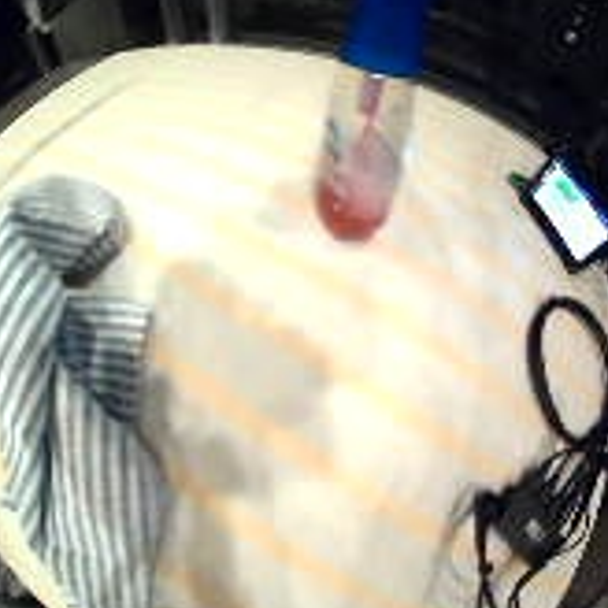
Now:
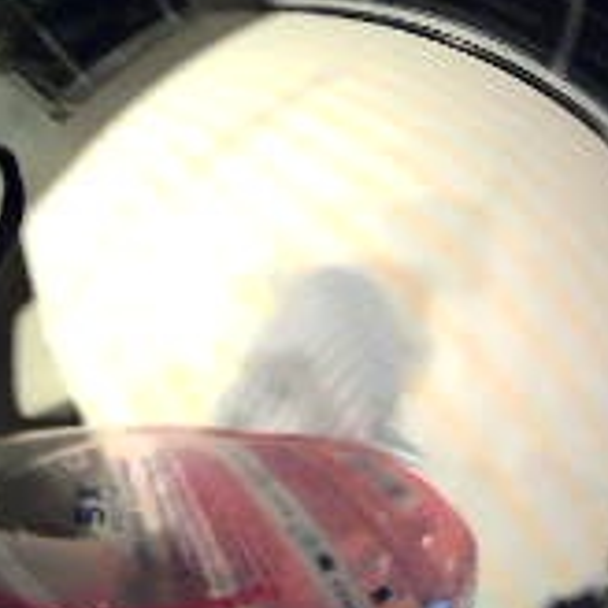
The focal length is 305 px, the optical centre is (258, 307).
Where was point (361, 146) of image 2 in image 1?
[130, 125]
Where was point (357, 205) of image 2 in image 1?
[115, 160]
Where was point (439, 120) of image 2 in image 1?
[200, 94]
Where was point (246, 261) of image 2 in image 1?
hidden
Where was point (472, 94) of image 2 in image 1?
[240, 72]
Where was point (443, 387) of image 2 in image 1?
[170, 256]
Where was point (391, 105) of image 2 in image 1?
[164, 95]
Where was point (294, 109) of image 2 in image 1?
[93, 117]
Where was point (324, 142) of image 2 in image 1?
[105, 130]
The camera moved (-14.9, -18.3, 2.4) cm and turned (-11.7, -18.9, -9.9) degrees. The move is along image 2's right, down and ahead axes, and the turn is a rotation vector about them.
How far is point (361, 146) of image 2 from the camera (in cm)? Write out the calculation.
Match in image 1: (130, 125)
Lens distortion: too large to triangulate
Estimated depth ≈ 34.5 cm
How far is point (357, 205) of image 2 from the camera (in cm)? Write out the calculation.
Match in image 1: (115, 160)
Lens distortion: too large to triangulate
Estimated depth ≈ 32.4 cm
